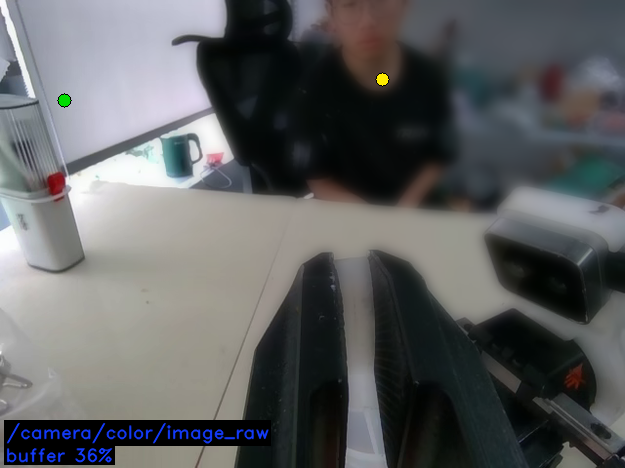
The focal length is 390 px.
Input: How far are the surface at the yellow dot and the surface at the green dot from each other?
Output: 766 mm
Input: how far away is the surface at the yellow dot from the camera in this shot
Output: 861 mm
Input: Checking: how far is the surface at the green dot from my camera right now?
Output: 929 mm
